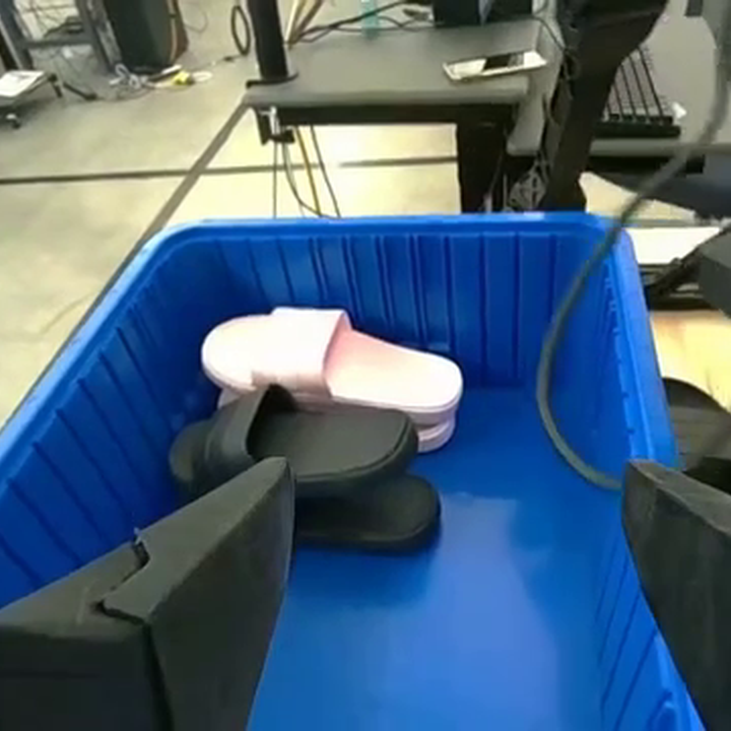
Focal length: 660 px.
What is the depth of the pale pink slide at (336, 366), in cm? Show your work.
Physical span ≈ 25.0 cm
Opposite edges: (214, 329), (457, 403)
Apparent span = √((457 - 214)² + (403 - 329)²) = 254 px
Distance = focal length · physical span / apparent span = 660 · 25.0 / 254 = 65.0 cm
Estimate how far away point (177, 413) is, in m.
0.63
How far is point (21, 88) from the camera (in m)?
3.91
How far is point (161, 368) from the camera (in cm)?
60.8
